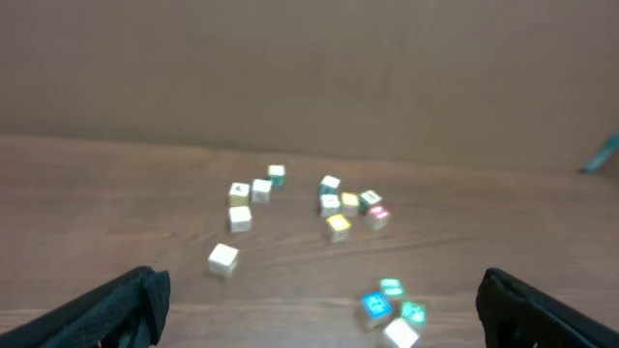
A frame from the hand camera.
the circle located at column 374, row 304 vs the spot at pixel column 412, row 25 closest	the circle located at column 374, row 304
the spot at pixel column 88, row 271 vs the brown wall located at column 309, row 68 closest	the spot at pixel column 88, row 271
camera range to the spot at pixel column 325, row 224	0.560 meters
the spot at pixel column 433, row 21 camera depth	0.602 meters
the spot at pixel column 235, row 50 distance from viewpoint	0.590 meters
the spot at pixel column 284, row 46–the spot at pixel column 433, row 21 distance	0.291 meters
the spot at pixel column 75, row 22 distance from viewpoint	0.533 meters
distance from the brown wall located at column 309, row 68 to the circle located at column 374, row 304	0.448 meters
